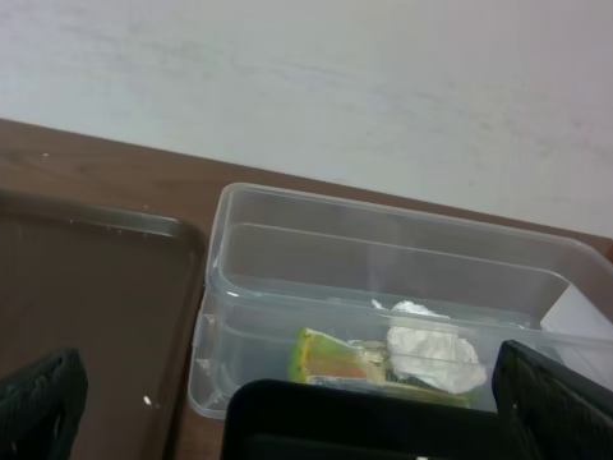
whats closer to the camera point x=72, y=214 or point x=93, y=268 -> point x=93, y=268
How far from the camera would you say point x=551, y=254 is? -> 14.5 inches
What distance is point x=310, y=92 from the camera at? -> 22.0 inches
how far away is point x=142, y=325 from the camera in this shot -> 12.1 inches
